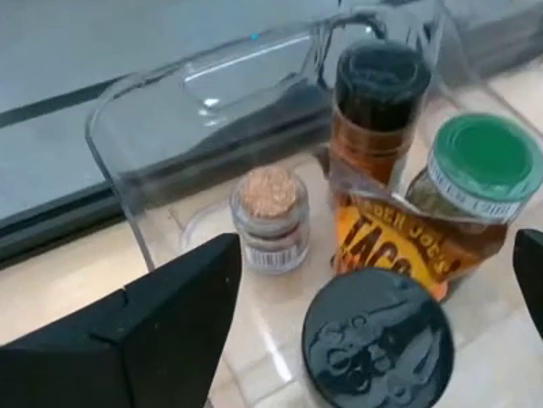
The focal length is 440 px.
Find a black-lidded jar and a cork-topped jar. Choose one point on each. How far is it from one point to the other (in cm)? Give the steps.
Black-lidded jar: at (379, 325), depth: about 12.7 cm
Cork-topped jar: at (270, 213), depth: about 21.3 cm
Offset across the image: about 5.0 cm
Depth offset = 21.3 - 12.7 = 8.6 cm
Distance = sqrt(offset across the image^2 + depth offset^2) = sqrt(5.0^2 + 8.6^2) = 9.9 cm
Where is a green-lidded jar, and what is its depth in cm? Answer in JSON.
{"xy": [481, 167], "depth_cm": 16.7}
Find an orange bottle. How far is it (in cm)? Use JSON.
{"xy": [379, 110], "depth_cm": 19.9}
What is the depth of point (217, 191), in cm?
28.7
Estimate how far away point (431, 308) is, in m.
0.132
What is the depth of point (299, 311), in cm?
24.4
